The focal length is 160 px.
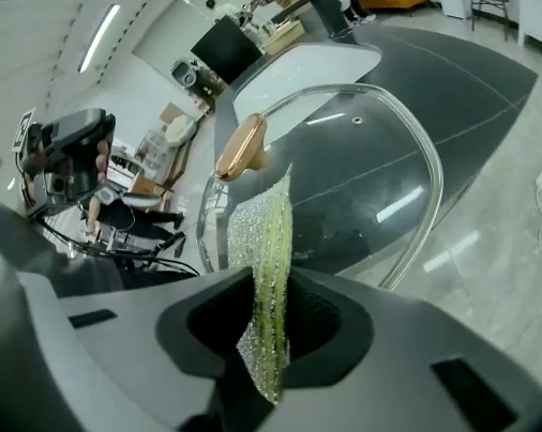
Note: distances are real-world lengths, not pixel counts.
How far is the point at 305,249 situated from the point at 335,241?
28 millimetres

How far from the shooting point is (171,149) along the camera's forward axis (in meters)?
4.015

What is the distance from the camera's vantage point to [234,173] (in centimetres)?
13.5

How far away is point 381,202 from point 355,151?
2.37 inches

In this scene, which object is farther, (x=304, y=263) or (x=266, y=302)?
(x=304, y=263)

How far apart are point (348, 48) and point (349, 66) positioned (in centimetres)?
8.4

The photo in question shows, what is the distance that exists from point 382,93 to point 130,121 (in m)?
5.673

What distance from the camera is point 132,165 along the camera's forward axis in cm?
342.7

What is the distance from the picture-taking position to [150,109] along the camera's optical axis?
317.1 centimetres

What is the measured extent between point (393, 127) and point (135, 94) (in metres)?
5.432

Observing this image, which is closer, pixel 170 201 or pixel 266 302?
pixel 266 302

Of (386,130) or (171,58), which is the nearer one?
(386,130)

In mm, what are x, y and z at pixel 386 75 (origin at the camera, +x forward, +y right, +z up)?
(138, 159, 180)

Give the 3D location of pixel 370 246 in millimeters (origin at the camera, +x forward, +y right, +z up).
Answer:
(115, 76, -25)

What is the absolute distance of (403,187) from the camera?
0.108 metres

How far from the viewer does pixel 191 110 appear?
362.0 cm

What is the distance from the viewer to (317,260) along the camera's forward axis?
0.137m

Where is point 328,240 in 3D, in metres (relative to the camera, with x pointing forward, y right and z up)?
(0.137, 0.049, -0.022)

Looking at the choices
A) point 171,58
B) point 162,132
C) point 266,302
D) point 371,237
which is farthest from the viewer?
point 162,132

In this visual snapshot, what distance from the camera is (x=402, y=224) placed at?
103mm

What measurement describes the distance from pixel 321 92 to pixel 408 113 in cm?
13.7

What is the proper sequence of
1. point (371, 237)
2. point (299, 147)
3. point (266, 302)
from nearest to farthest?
point (266, 302), point (371, 237), point (299, 147)

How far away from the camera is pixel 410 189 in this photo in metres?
0.104
